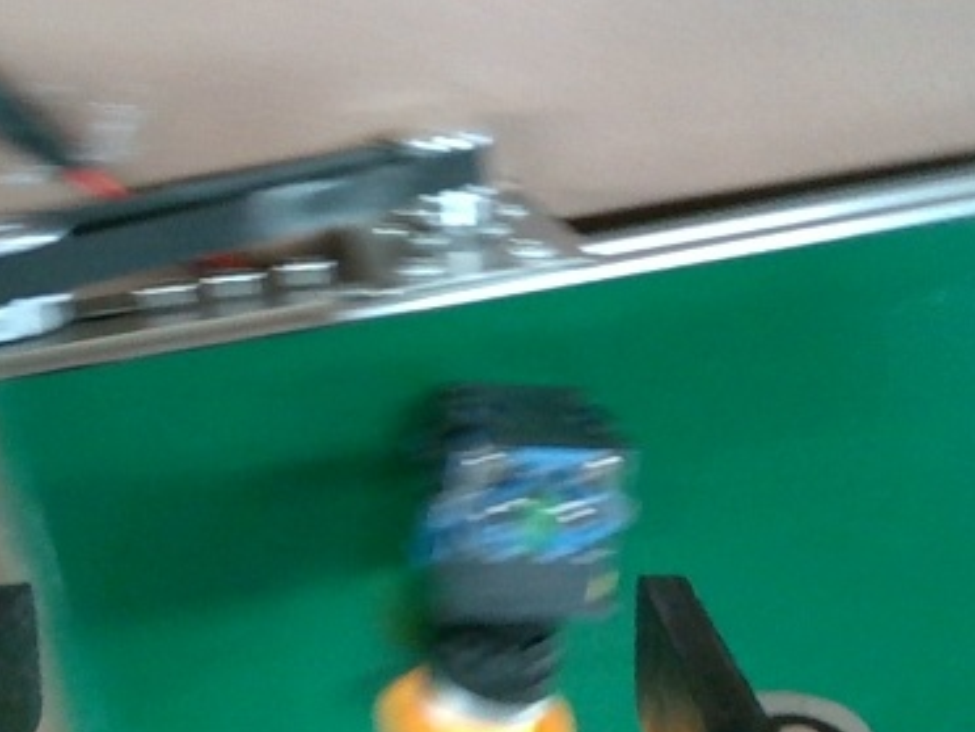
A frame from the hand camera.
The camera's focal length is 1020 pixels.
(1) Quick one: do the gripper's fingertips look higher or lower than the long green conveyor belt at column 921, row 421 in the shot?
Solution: lower
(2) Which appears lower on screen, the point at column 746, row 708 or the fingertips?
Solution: the point at column 746, row 708
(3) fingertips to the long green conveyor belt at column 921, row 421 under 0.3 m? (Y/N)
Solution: Y
